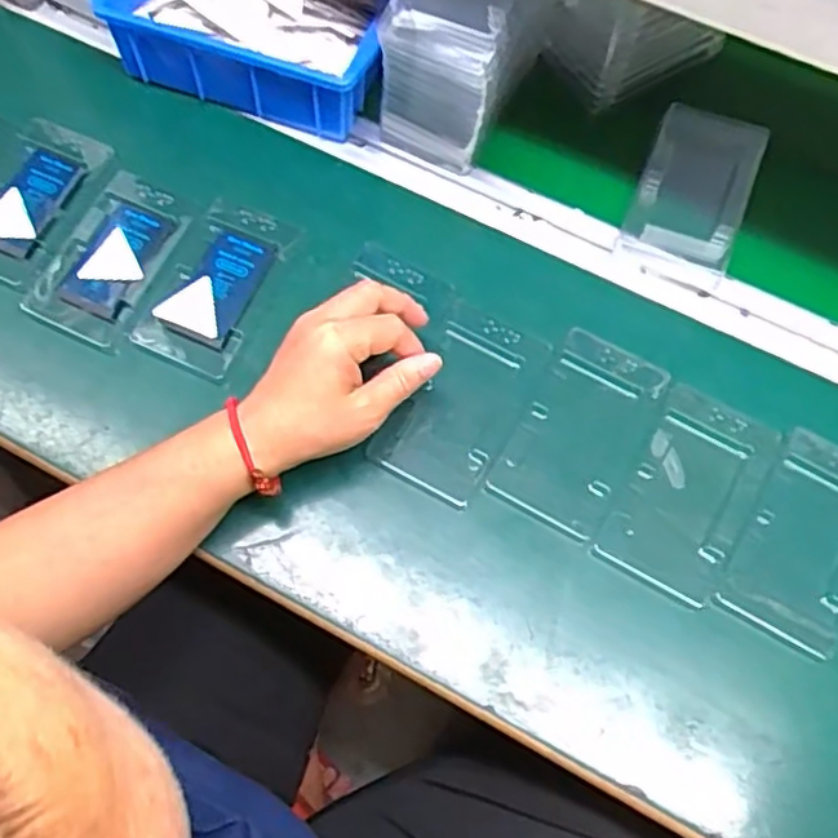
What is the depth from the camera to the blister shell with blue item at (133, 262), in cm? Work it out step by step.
Edge pixels: (153, 185), (61, 331)
Real size across the line of sight ≈ 12.0 cm
Size in the image = sqrt((153 - 61)^2 + (331 - 185)^2) = 173 px
Focal length ≈ 800 px
Depth = focal length * real size / size in the image = 800 * 12.0 / 173 = 55.5 cm
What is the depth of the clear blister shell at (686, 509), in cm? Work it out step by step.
Edge pixels: (733, 408), (646, 582)
Real size across the line of sight ≈ 12.1 cm
Size in the image = sqrt((733 - 646)^2 + (582 - 408)^2) = 195 px
Depth = focal length * real size / size in the image = 800 * 12.1 / 195 = 49.6 cm
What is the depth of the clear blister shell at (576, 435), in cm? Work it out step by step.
Edge pixels: (625, 351), (535, 518)
Real size across the line of sight ≈ 12.1 cm
Size in the image = sqrt((625 - 535)^2 + (518 - 351)^2) = 190 px
Depth = focal length * real size / size in the image = 800 * 12.1 / 190 = 50.9 cm
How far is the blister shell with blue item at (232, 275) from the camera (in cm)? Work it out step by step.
Edge pixels: (260, 213), (172, 362)
Real size across the line of sight ≈ 11.9 cm
Size in the image = sqrt((260 - 172)^2 + (362 - 213)^2) = 173 px
Depth = focal length * real size / size in the image = 800 * 11.9 / 173 = 55.0 cm
